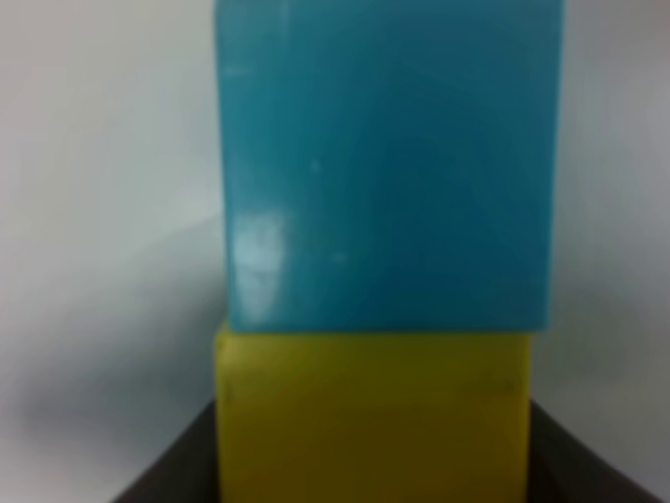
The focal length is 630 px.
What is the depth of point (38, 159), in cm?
11.8
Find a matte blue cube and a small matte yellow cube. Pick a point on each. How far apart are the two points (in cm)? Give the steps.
Matte blue cube: at (386, 157), depth ≈ 8.2 cm
Small matte yellow cube: at (372, 418), depth ≈ 9.0 cm
Offset in the image plane ≈ 3.6 cm
Depth offset = 9.0 - 8.2 = 0.8 cm
Total distance = √(offset in the image plane² + depth offset²) = √(3.6² + 0.8²) = 3.7 cm
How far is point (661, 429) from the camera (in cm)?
9.4
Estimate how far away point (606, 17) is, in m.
0.11
